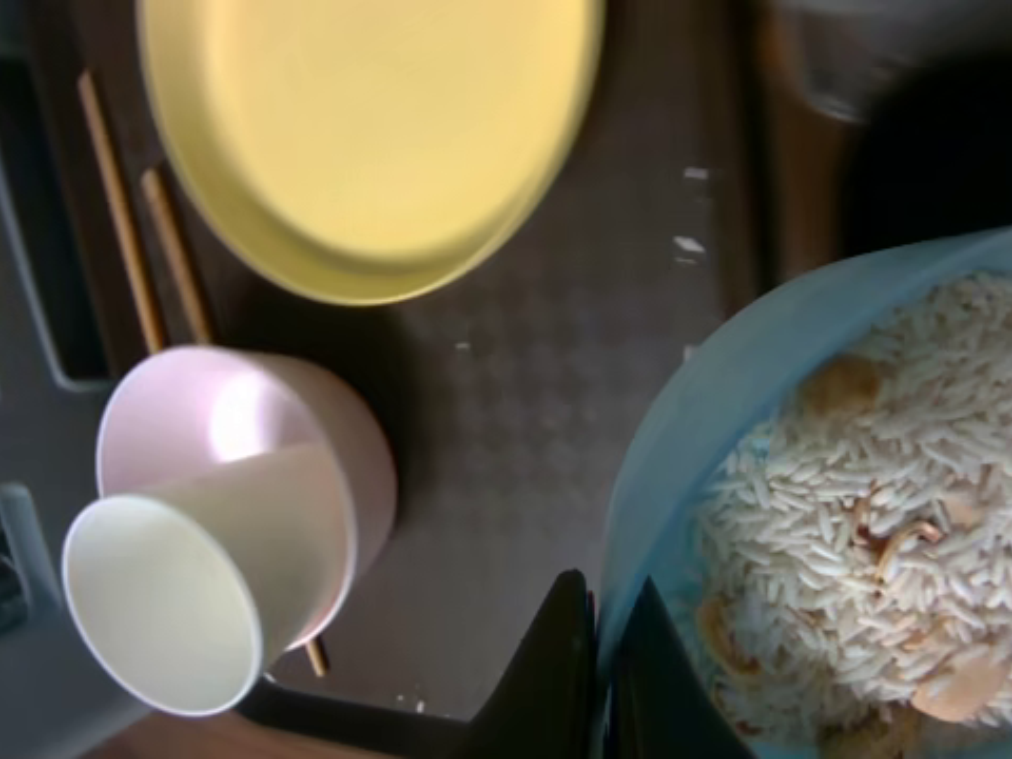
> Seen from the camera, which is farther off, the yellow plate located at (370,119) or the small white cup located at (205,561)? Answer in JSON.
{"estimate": "yellow plate"}
